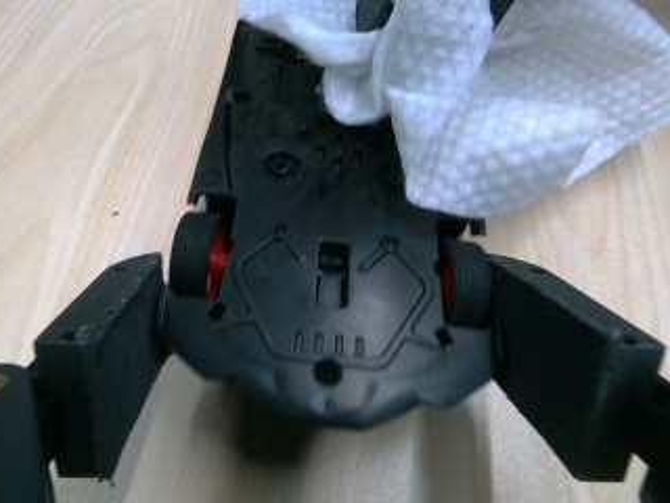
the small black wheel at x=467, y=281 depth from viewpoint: 8.1cm.
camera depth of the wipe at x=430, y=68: 9.4cm.
